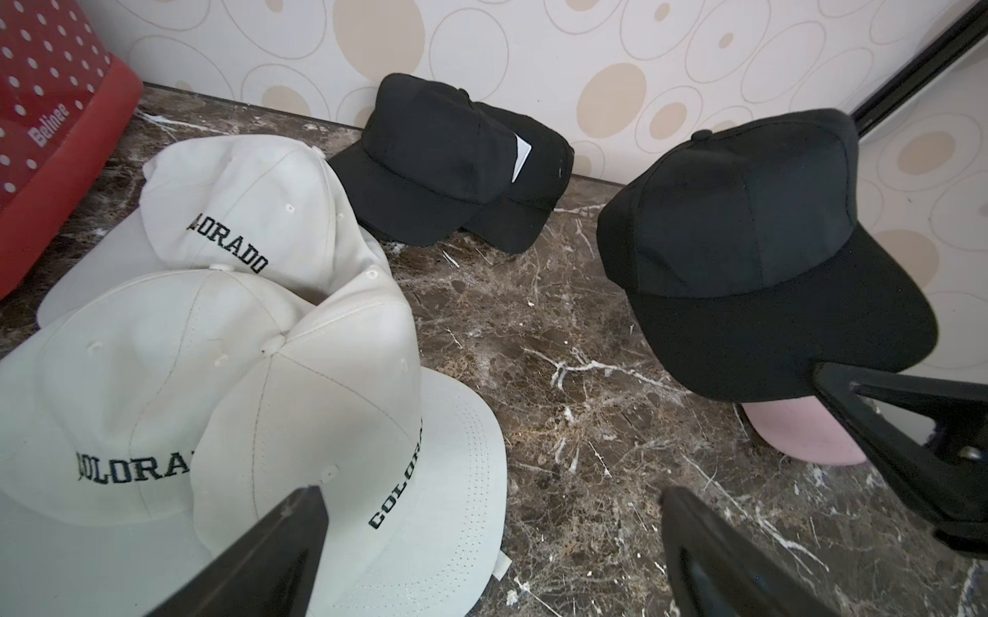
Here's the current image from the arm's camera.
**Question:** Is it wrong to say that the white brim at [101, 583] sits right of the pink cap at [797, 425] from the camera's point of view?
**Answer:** yes

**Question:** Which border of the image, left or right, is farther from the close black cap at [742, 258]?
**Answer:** left

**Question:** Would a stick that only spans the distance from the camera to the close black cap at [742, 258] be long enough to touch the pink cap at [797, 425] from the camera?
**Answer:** no

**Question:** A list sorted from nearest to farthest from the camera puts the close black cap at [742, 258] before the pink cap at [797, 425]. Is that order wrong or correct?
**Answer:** correct

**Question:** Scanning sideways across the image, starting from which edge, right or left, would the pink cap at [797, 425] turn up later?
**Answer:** left

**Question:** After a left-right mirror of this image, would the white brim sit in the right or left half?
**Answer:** right

